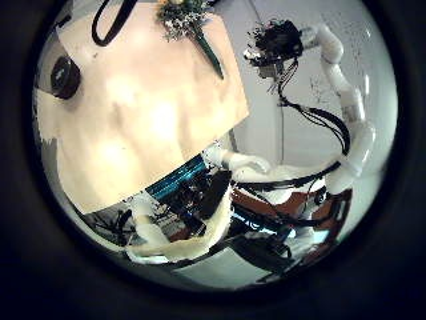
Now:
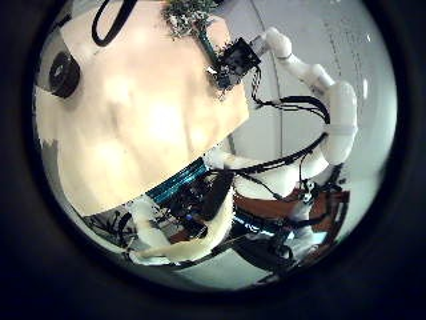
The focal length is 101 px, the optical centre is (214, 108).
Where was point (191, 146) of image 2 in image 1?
[190, 143]
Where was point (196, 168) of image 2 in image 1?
[195, 165]
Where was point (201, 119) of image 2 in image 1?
[200, 117]
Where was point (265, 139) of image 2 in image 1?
[267, 137]
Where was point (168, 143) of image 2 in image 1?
[167, 141]
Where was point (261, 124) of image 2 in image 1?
[263, 122]
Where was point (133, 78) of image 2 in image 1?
[133, 78]
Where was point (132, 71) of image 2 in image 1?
[131, 72]
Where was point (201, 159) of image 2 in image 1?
[200, 156]
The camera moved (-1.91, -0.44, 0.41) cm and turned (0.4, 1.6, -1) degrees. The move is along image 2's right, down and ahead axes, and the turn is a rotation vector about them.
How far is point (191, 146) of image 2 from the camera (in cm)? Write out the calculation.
Same point in image 1: (190, 143)
Lens distortion: small
Corrected for the turn = (190, 143) rotated by (-0.4, -1.6, 1) degrees = (186, 144)
Disparity in x = 186 - 191 = -5 px, too small to triangulate
Depth by eye ≈ 40.1 cm
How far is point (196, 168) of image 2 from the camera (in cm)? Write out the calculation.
Same point in image 1: (195, 165)
Lens distortion: too large to triangulate
Depth by eye ≈ 46.6 cm
